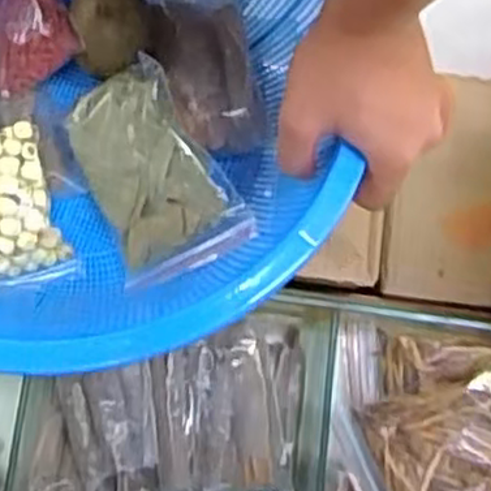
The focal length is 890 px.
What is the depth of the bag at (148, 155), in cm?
56.9
